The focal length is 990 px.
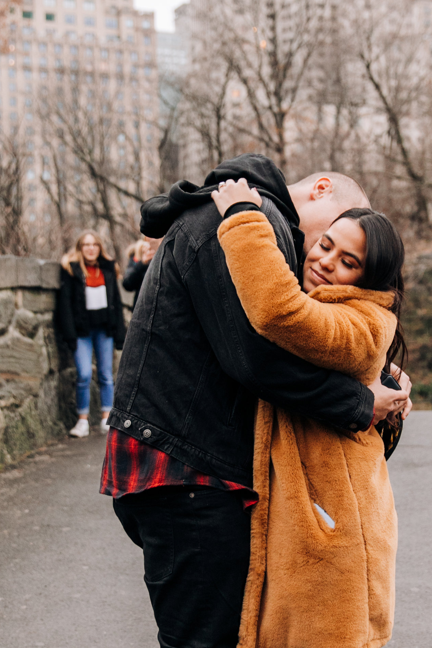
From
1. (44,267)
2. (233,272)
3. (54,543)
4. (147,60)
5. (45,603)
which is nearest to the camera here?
(233,272)

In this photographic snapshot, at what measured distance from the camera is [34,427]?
7.94 m

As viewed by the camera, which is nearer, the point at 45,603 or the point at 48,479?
the point at 45,603

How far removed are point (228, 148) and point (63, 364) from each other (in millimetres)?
22798

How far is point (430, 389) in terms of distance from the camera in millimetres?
17688

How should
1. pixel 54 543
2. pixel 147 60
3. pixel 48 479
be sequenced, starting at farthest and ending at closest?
pixel 147 60 > pixel 48 479 > pixel 54 543

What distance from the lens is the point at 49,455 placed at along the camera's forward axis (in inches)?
306

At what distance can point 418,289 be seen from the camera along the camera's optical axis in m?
20.1

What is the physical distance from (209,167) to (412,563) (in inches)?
1115

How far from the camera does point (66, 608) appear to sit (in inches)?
175

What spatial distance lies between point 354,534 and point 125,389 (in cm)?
64

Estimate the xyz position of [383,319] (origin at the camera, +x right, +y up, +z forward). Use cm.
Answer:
(39, 1, 231)

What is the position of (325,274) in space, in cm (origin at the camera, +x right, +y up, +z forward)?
(26, 12, 235)

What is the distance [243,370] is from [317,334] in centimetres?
18

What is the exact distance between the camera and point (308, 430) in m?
2.33

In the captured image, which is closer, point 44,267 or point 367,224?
point 367,224

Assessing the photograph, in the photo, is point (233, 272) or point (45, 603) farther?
point (45, 603)

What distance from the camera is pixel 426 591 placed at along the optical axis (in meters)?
4.55

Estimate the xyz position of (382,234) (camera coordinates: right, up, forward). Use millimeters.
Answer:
(388, 209, 2312)

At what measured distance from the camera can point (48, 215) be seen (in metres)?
41.9

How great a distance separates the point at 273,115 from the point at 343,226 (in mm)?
27050

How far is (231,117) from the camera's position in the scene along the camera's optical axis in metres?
31.0

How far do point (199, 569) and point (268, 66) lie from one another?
29.4 meters
